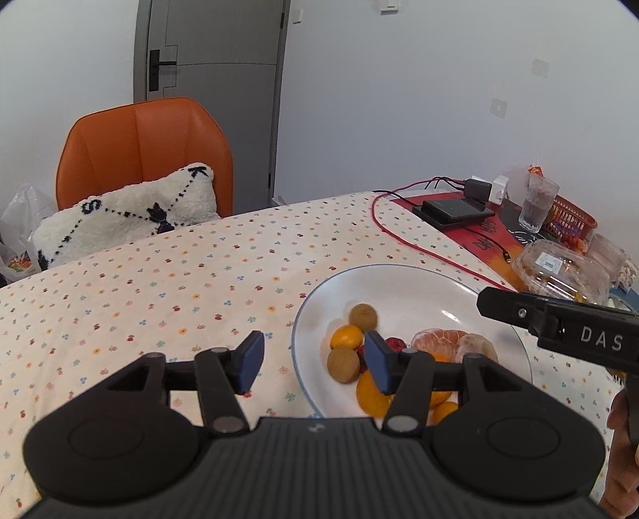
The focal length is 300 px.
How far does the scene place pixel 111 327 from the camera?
0.771 ft

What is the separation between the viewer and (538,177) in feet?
1.658

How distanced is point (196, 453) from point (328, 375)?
0.178 m

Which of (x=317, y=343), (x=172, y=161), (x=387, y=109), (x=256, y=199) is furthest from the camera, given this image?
(x=256, y=199)

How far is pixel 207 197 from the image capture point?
2.259 ft

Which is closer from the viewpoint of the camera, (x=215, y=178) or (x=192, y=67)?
(x=215, y=178)

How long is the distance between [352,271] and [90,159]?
69.7cm

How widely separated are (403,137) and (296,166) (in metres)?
0.816

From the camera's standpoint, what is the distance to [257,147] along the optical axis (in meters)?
1.785

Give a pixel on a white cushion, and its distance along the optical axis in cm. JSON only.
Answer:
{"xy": [128, 216], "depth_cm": 56.4}

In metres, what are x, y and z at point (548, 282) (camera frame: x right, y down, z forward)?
(0.310, 0.021, 0.307)

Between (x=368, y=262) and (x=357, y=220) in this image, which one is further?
(x=357, y=220)

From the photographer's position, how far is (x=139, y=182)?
2.201 feet

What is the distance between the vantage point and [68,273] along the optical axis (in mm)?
284

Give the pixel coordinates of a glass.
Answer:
[537,204]

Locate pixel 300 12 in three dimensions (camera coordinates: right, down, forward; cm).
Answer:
(-8.6, -145.5, 123.8)

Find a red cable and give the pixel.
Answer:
(403, 241)

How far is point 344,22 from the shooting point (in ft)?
3.426

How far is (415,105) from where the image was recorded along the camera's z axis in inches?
37.13

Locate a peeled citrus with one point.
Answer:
(453, 346)

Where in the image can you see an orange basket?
[571, 220]

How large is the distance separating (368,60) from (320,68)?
353 millimetres

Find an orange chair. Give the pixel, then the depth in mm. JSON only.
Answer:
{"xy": [144, 156], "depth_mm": 658}
